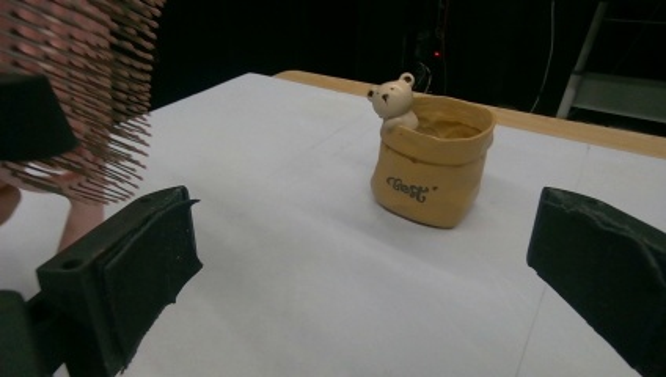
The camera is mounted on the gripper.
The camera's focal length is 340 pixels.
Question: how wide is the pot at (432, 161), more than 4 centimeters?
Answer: Yes.

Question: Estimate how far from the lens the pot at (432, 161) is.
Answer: About 225 millimeters.

